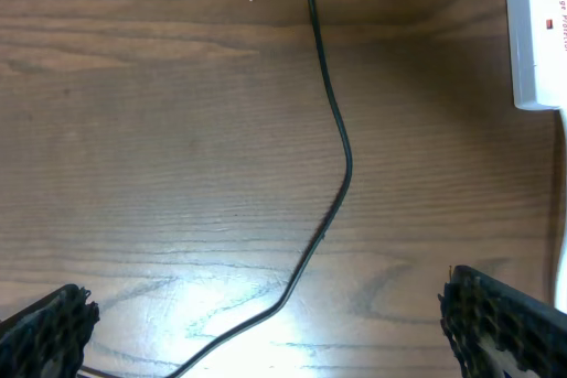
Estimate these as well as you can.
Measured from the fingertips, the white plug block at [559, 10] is 31.2 centimeters away.
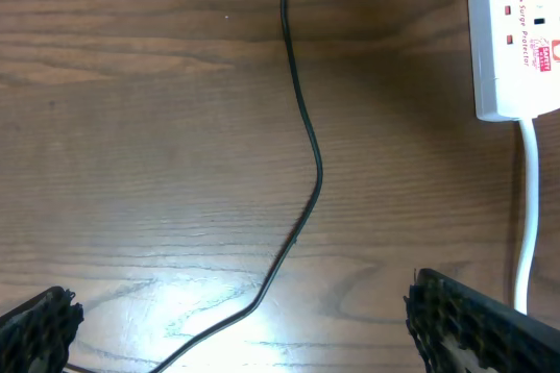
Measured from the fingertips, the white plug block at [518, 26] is 31.2 centimeters away.
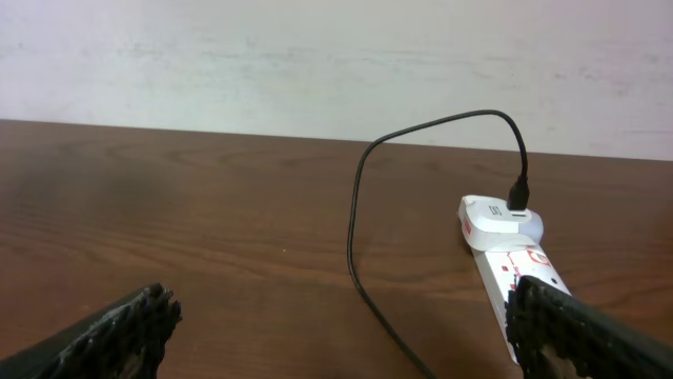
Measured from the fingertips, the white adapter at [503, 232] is 28.5 centimeters away.
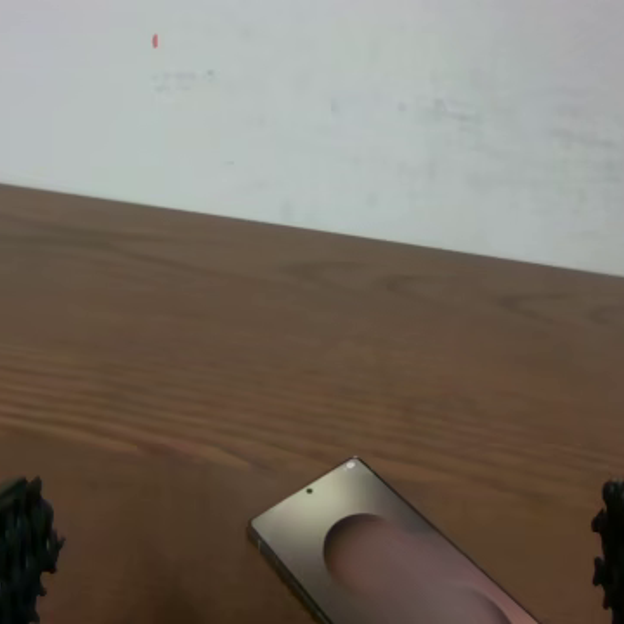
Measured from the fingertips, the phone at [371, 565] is 19.1 centimeters away.
